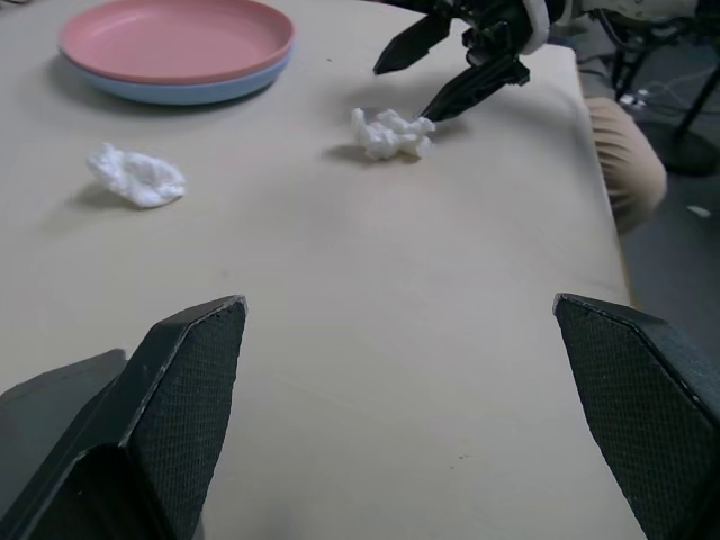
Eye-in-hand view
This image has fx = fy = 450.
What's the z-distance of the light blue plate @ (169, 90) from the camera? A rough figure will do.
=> ~33cm
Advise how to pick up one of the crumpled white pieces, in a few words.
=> Pinch it gently from the sides.
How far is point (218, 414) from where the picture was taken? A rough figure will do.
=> ~8cm
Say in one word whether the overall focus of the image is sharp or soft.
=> Soft
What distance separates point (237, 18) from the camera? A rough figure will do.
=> ~45cm
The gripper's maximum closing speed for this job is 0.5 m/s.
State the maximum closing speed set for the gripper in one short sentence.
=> The maximum closing speed is 0.5 m/s.
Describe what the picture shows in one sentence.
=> Two black gripper fingers frame a pale tabletop with two crumpled white pieces, a pink plate stacked on a blue one, and another black gripper reaching towards one of the white pieces.
